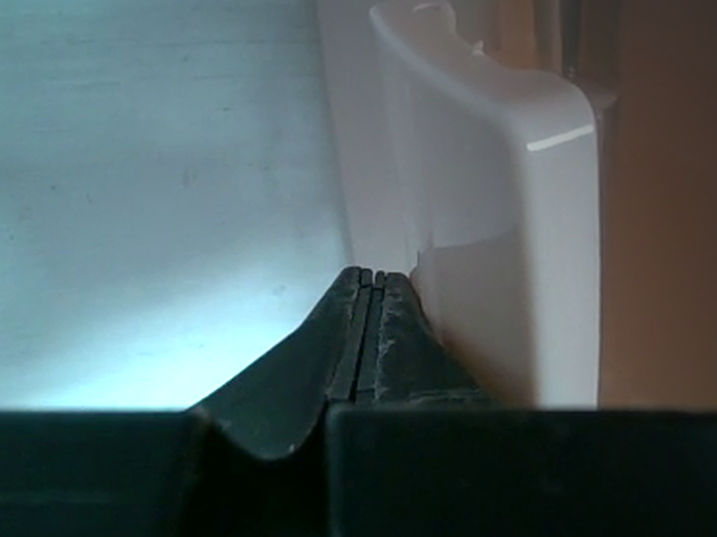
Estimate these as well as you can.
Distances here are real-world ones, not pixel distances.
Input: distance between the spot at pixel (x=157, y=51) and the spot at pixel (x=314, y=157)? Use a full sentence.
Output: The real-world distance between the spot at pixel (x=157, y=51) and the spot at pixel (x=314, y=157) is approximately 0.059 m.
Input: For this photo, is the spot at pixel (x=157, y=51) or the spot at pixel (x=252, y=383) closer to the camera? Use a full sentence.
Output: Weighing the spot at pixel (x=157, y=51) against the spot at pixel (x=252, y=383) for camera distance, the nearer is the spot at pixel (x=252, y=383).
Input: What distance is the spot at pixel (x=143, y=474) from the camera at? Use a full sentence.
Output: From where the picture was taken, the spot at pixel (x=143, y=474) is about 0.035 m away.
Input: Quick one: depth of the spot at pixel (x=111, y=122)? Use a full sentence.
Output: By my estimate, the spot at pixel (x=111, y=122) is 0.203 m from the camera.
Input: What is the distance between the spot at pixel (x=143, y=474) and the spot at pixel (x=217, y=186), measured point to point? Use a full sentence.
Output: The 3D distance between the spot at pixel (x=143, y=474) and the spot at pixel (x=217, y=186) comes to 0.198 m.
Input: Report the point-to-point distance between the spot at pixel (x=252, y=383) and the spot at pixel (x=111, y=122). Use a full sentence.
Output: The vector from the spot at pixel (x=252, y=383) to the spot at pixel (x=111, y=122) has a length of 0.135 m.
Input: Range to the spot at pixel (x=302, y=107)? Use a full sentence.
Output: Measured from the camera, the spot at pixel (x=302, y=107) is 0.227 m away.
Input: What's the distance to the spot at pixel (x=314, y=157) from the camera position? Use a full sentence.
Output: From the lens, the spot at pixel (x=314, y=157) is about 0.238 m away.
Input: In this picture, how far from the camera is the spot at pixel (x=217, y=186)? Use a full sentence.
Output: In this image, the depth of the spot at pixel (x=217, y=186) is roughly 0.227 m.
